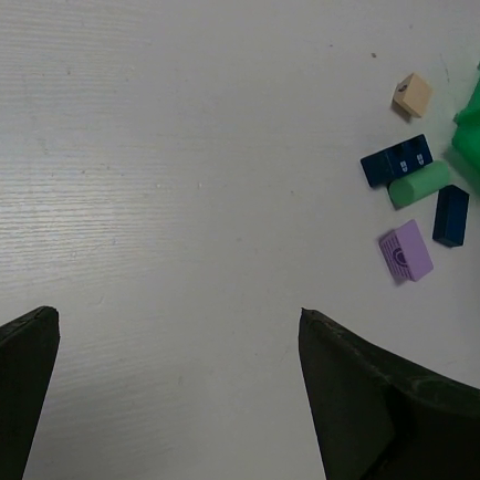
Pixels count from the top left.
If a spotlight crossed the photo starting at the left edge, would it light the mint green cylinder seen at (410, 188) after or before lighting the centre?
After
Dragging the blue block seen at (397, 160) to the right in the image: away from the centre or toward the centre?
Away from the centre
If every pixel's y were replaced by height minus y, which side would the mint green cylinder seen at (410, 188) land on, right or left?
Right
